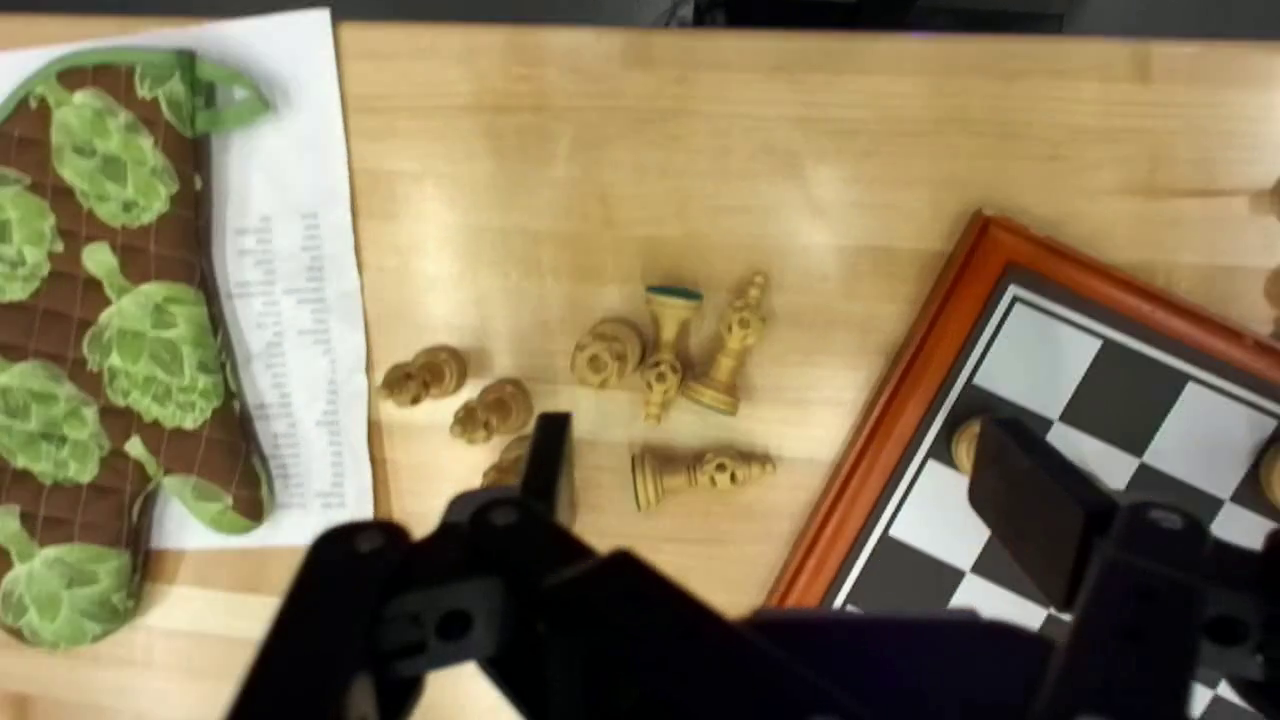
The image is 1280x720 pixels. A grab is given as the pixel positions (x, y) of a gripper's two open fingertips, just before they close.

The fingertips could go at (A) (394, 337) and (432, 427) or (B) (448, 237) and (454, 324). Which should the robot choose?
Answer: A

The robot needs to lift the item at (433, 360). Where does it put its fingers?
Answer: [[417, 329], [444, 416]]

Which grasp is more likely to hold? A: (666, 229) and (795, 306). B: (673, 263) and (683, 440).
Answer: B

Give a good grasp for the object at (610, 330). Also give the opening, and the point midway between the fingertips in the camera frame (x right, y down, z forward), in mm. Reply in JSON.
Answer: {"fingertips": [[665, 432], [678, 274]], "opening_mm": 78, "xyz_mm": [15, -3, 358]}

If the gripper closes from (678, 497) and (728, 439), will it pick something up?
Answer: No

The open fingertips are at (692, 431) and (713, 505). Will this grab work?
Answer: Yes

